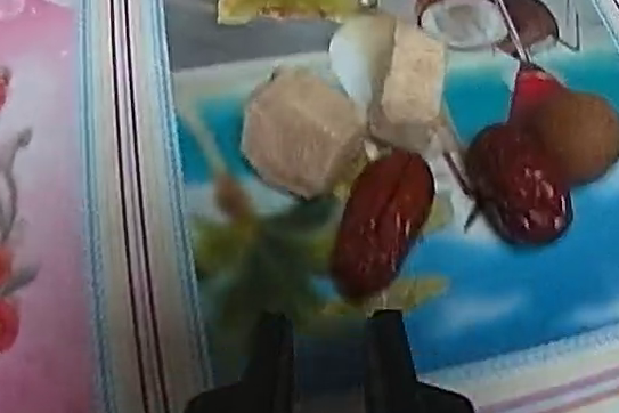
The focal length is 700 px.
After turning the printed photo 360 degrees, which side of the dark red date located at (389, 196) is the round brown fruit located at (579, 130) on, left or right?
Options: left | right
Answer: right
Which edge of the photo, right or left, is the round brown fruit located at (579, 130) nearer to?
Options: right | left
Answer: right
